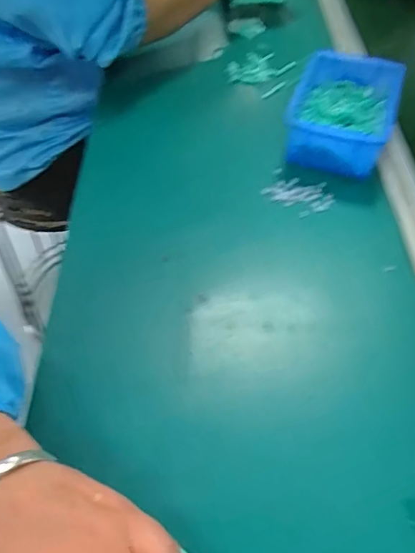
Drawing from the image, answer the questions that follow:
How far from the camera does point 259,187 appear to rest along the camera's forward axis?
18.39 inches

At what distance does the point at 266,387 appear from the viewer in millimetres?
352

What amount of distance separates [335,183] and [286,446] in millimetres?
258

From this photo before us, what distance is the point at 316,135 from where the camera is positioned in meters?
0.46

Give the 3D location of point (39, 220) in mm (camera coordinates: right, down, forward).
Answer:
(-287, -96, 844)

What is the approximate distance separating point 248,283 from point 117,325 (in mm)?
111

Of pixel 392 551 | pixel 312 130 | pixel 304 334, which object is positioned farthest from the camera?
pixel 312 130

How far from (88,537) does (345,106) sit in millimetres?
477

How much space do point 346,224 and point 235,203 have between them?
0.336 feet

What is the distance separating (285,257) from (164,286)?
0.11m

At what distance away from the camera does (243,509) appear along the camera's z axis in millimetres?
315

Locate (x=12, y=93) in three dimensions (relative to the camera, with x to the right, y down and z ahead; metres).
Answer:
(-0.259, -0.244, 0.656)

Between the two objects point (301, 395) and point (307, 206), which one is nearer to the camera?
point (301, 395)

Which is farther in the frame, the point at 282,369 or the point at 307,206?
the point at 307,206

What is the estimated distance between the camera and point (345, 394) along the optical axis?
0.35 m

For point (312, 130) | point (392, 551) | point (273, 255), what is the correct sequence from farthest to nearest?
1. point (312, 130)
2. point (273, 255)
3. point (392, 551)

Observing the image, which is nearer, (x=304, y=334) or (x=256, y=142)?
(x=304, y=334)

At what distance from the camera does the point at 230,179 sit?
1.541 feet

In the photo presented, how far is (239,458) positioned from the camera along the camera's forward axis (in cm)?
33.1

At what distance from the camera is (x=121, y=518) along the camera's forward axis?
0.22 meters

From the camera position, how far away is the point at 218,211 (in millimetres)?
437

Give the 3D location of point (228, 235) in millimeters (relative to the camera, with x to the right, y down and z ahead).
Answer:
(19, -36, 426)

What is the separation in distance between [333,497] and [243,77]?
47.6 centimetres
